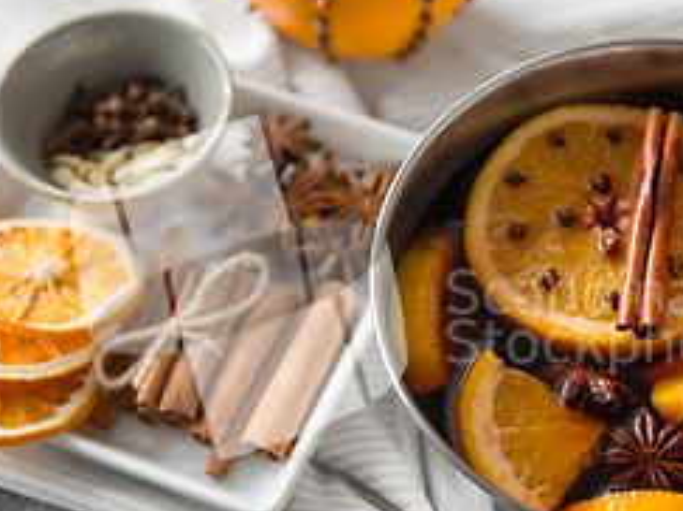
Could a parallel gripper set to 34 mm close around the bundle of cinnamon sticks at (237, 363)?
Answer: no
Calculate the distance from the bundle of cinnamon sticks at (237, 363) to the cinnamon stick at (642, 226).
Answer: 128 mm
